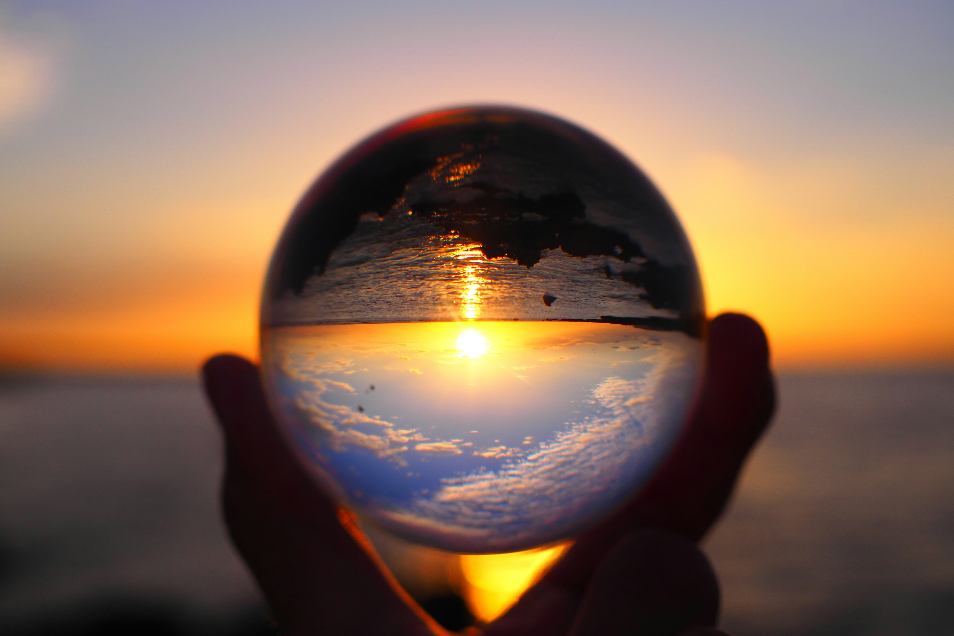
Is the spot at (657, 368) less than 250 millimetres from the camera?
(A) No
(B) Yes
(B) Yes
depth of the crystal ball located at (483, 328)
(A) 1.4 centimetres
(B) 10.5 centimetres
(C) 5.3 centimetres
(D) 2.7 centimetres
(B) 10.5 centimetres
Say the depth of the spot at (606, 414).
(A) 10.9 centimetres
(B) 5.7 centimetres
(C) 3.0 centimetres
(A) 10.9 centimetres
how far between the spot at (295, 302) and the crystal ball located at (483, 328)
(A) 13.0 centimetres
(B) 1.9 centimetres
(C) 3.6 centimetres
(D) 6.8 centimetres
(C) 3.6 centimetres
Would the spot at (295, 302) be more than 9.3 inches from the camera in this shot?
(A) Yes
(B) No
(B) No
